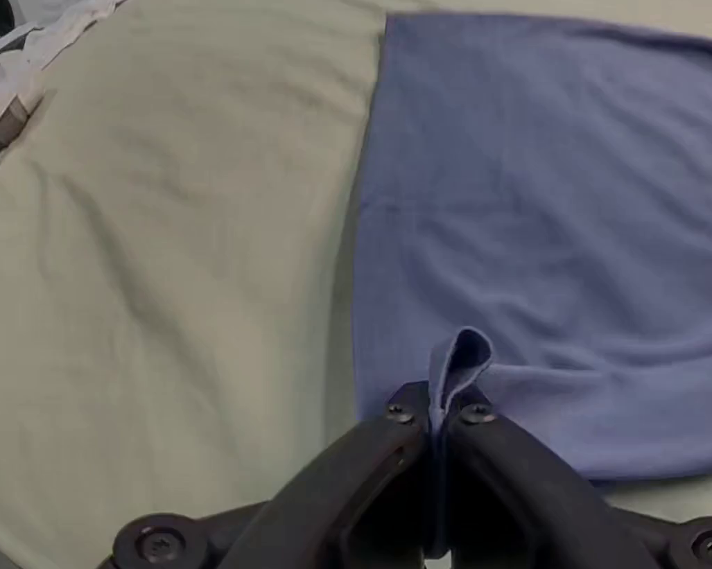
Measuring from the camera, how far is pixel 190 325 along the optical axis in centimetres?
19.6

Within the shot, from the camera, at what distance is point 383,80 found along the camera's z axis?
27.3 cm

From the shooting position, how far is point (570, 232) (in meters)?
0.180

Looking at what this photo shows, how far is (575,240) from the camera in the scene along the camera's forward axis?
17.8 cm

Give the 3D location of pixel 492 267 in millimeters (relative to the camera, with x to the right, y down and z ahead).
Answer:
(65, -7, 181)

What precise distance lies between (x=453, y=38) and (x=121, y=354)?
347 millimetres

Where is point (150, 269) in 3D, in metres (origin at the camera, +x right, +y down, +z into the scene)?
(-0.122, -0.005, 0.216)

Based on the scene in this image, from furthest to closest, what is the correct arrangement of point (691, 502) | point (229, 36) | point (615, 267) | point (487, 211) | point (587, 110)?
point (229, 36) > point (587, 110) > point (487, 211) > point (615, 267) > point (691, 502)

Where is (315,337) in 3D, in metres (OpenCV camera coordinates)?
(-0.019, 0.025, 0.184)

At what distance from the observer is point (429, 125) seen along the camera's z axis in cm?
23.8

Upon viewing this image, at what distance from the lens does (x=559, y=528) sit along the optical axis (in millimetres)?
53

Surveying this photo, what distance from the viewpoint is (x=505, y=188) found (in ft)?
0.661

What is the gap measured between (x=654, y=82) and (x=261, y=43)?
0.379m

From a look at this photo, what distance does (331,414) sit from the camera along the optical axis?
0.166 m

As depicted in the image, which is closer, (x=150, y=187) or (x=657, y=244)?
(x=657, y=244)

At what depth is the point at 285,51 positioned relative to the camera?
32.1 cm

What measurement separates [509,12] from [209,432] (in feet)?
1.470

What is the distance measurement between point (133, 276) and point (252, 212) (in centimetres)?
8.3

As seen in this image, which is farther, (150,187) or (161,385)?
(150,187)

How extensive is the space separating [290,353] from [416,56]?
9.97 inches

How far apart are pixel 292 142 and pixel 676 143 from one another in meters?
0.275

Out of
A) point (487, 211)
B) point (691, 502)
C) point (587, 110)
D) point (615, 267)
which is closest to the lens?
point (691, 502)

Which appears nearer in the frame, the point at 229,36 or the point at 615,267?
the point at 615,267
